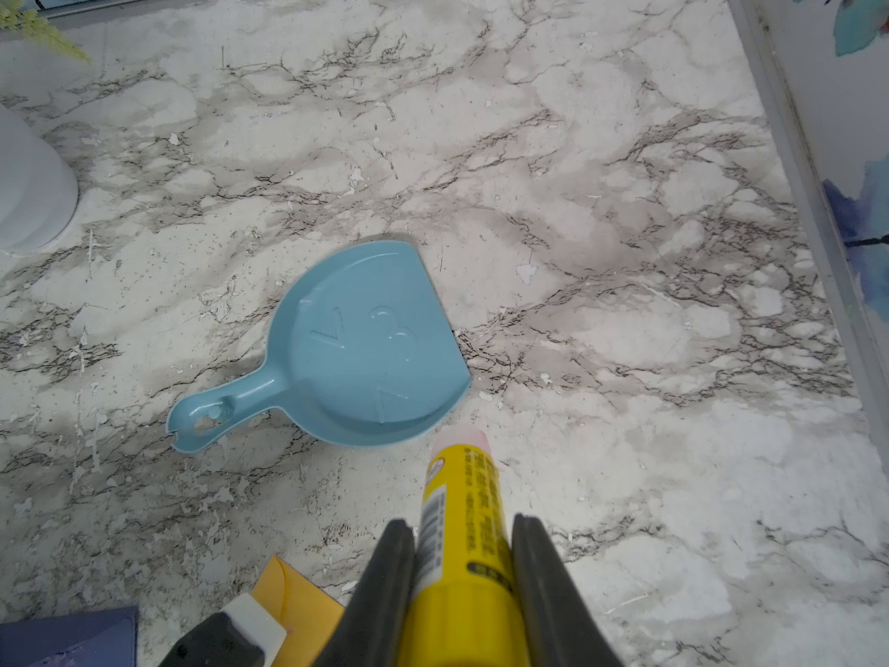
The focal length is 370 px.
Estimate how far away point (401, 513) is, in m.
0.268
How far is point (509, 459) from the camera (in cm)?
27.0
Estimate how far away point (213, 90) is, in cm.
35.4
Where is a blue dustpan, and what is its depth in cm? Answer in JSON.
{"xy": [364, 371], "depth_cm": 28.9}
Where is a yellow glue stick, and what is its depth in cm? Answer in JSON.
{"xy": [464, 628], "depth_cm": 6.0}
